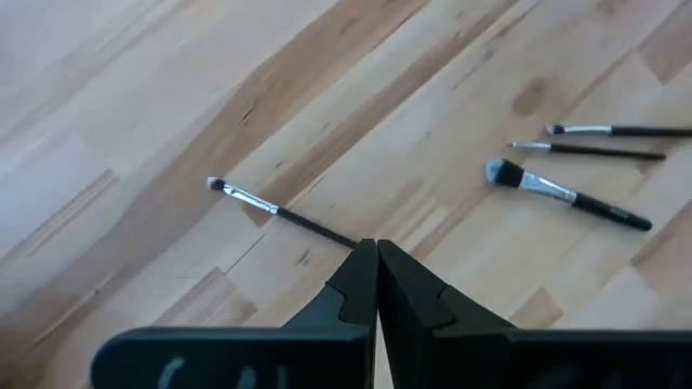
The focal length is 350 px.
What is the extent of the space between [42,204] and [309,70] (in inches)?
8.09

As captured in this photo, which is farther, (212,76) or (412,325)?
(212,76)

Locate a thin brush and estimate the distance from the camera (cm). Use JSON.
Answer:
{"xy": [279, 211], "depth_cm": 25.2}

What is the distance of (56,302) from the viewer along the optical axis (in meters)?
0.24

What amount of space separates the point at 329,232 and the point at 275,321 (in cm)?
7.6

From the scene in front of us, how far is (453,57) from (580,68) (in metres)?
0.11

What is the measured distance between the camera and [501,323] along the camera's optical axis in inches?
2.45

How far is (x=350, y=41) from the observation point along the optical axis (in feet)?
0.85

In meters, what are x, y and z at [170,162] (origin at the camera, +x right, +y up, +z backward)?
(-0.125, 0.025, -0.245)

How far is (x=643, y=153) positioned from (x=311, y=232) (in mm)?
279

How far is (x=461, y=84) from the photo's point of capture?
0.27m

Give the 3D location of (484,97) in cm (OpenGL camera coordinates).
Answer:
(10.6, 7.8, -27.0)

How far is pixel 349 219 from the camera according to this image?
260 mm

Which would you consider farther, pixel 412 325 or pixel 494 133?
pixel 494 133

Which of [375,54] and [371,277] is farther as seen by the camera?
[375,54]

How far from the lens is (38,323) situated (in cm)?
23.6

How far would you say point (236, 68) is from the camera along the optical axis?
9.80 inches

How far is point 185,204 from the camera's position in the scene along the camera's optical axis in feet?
0.81
